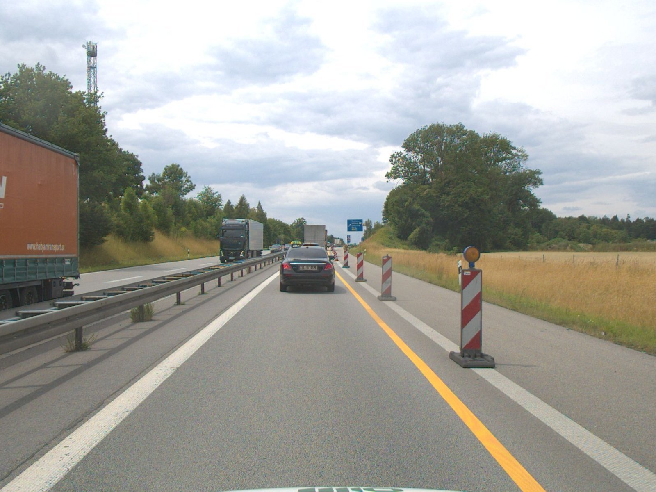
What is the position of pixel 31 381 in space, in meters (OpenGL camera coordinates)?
(-3.63, -1.58, -8.05)

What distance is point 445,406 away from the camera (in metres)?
6.39

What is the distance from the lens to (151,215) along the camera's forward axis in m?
72.7

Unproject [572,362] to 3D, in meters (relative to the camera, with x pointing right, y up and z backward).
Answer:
(3.24, -1.47, -8.85)

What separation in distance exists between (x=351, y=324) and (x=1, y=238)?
23.8ft

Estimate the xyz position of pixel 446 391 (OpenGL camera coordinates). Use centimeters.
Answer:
(125, -147, -705)

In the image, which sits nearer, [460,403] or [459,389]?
[460,403]

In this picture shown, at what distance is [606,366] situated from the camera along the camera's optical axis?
8.59 metres

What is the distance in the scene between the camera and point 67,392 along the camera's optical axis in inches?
276

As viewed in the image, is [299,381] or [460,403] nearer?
[460,403]

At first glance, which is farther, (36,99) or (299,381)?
(36,99)

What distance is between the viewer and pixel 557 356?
9332 mm

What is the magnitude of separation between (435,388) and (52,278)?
38.2 ft

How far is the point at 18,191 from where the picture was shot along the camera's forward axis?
552 inches

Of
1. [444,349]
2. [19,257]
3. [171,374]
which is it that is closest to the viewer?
[171,374]

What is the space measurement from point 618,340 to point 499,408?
5446mm

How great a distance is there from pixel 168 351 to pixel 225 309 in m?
6.14

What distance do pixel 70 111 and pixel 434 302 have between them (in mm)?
36607

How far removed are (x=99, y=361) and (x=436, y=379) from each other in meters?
4.63

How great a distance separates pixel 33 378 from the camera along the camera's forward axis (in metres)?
8.14

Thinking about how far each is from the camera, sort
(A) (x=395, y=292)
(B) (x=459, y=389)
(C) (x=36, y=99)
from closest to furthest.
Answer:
(B) (x=459, y=389) → (A) (x=395, y=292) → (C) (x=36, y=99)

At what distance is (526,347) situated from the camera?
10049mm

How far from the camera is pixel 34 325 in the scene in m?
7.66
